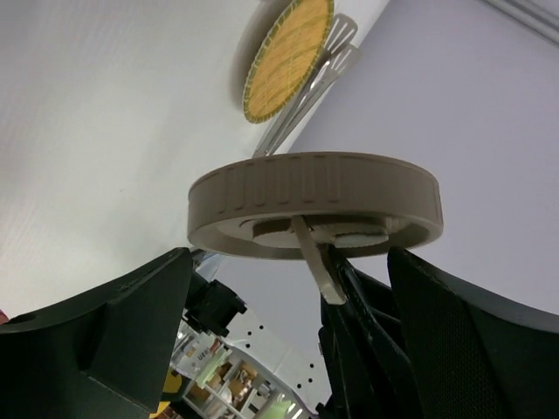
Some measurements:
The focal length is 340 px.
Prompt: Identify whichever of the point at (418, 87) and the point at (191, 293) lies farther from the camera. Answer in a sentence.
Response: Between the point at (418, 87) and the point at (191, 293), the one lying at greater depth is the point at (418, 87).

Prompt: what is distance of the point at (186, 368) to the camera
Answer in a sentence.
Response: In camera coordinates, the point at (186, 368) has a depth of 1027 mm.

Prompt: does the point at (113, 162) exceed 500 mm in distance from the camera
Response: no

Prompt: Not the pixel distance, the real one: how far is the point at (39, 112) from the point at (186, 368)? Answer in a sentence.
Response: Between the point at (39, 112) and the point at (186, 368), the distance is 994 mm.

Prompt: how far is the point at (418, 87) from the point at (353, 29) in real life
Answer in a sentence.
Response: A string stretched from the point at (353, 29) to the point at (418, 87) would measure 300 mm.

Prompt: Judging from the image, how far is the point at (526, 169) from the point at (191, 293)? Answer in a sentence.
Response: The point at (526, 169) and the point at (191, 293) are 715 mm apart.

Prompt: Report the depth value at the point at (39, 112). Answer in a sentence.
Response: Looking through the camera, the point at (39, 112) is about 207 mm away.

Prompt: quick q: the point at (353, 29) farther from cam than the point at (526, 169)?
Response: no

